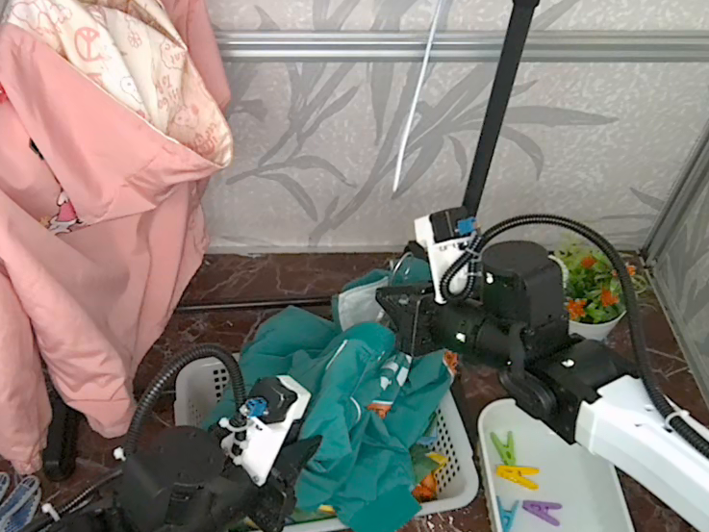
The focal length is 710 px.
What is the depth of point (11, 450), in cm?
76.3
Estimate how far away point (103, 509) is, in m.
0.567
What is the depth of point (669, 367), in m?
1.085
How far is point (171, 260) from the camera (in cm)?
96.2
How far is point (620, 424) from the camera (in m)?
0.543
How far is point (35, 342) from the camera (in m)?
0.739
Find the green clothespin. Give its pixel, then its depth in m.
(506, 449), 0.976 m
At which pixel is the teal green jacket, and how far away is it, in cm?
(358, 384), 72.7 cm
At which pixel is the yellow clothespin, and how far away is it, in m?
(508, 471), 0.952 m
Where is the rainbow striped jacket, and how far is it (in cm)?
(425, 464), 88.0 cm
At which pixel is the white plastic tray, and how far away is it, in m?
(561, 515), 0.928 m
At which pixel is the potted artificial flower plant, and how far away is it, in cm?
(596, 290), 98.3 cm
